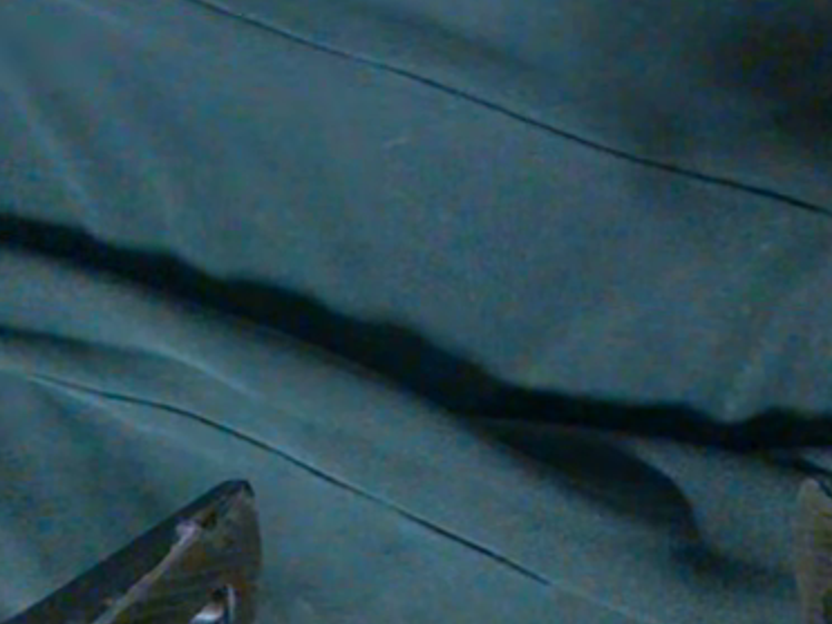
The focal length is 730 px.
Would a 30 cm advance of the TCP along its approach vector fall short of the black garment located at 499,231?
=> Nope.
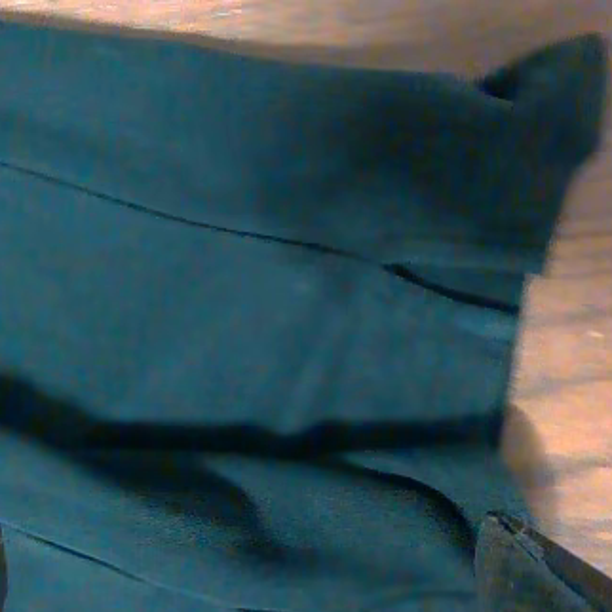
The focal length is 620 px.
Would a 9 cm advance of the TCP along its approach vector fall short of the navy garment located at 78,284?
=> Yep.
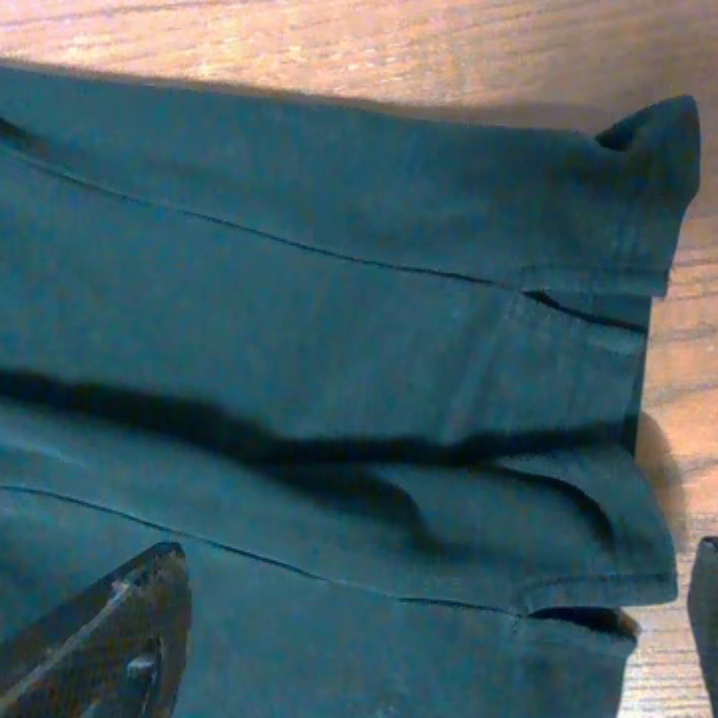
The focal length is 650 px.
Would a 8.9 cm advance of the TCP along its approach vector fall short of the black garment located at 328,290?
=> Yep.
